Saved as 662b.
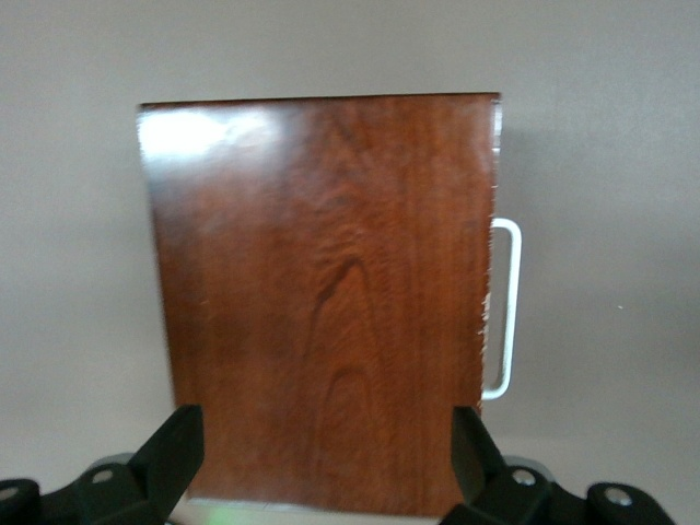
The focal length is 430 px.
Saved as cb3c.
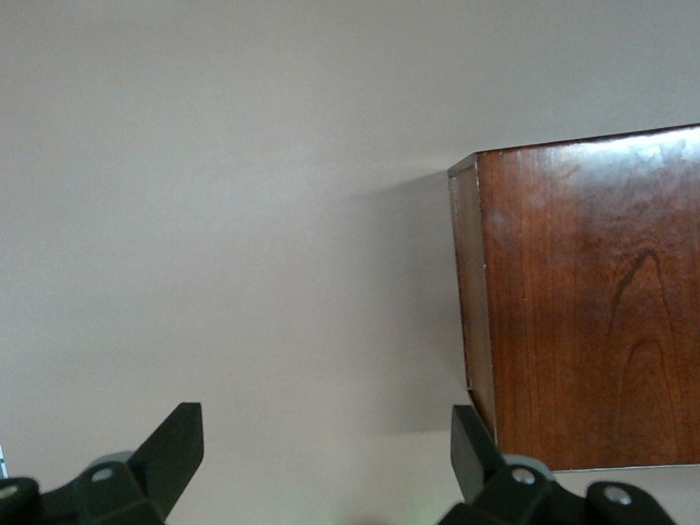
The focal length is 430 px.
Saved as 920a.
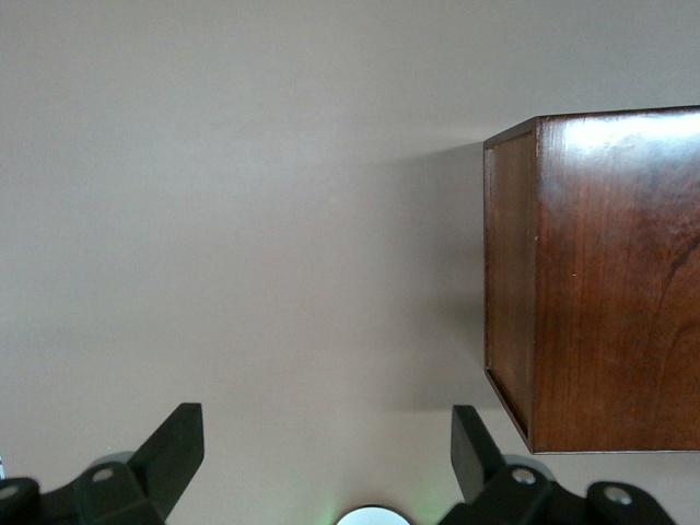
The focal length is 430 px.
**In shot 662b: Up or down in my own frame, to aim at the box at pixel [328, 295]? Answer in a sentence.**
In the camera picture, the vertical way to aim at the box at pixel [328, 295] is up.

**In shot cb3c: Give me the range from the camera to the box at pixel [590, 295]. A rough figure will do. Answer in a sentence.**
Looking through the camera, the box at pixel [590, 295] is about 420 millimetres away.

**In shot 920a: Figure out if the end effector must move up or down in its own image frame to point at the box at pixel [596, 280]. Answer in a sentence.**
To point straight at the box at pixel [596, 280], the robot's hand shifts in its camera picture up.

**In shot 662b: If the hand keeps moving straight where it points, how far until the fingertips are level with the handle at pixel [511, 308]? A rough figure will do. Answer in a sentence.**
Ignoring sideways offset, the handle at pixel [511, 308] is ahead of the fingertips along the tool axis by 363 millimetres.

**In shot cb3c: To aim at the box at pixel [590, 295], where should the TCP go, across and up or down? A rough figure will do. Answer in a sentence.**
Lining up the fingers on the box at pixel [590, 295] means moving them 247 millimetres to the right and 11 millimetres up.

